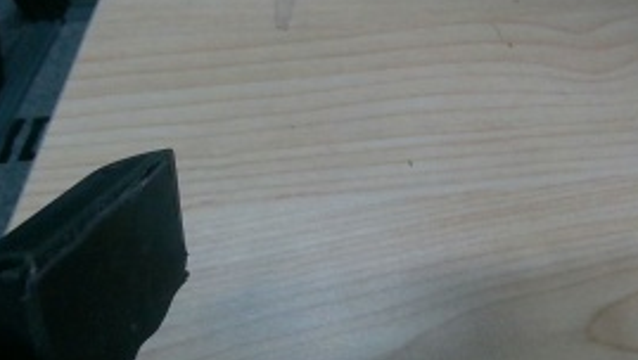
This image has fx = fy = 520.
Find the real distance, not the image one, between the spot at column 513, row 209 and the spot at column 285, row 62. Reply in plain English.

Straight-line distance, the spot at column 513, row 209 to the spot at column 285, row 62: 10.7 cm.

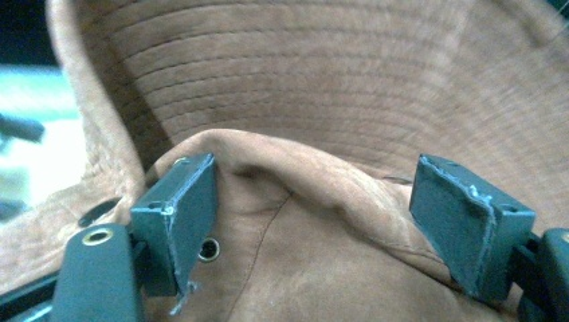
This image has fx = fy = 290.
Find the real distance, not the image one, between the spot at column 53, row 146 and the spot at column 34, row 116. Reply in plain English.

Straight-line distance, the spot at column 53, row 146 to the spot at column 34, row 116: 4.8 cm.

